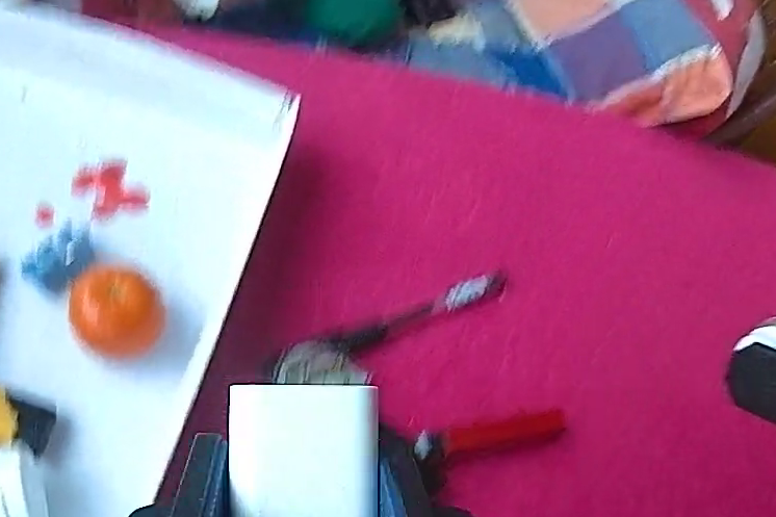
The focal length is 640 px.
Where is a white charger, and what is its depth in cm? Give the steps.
Location: (303, 462)
Opposite edges: (228, 464), (378, 464)
Size in the image = 378 - 228 = 150 px
True size ≈ 2.5 cm
Depth = focal length × true size / size in the image = 640 × 2.5 / 150 = 10.7 cm
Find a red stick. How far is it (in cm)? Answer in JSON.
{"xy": [509, 428], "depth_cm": 28.5}
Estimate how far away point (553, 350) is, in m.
0.330
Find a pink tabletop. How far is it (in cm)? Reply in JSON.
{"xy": [566, 249], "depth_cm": 36.9}
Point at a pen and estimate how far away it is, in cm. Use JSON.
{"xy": [425, 311], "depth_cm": 31.7}
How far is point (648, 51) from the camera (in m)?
0.435
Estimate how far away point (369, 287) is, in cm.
32.2
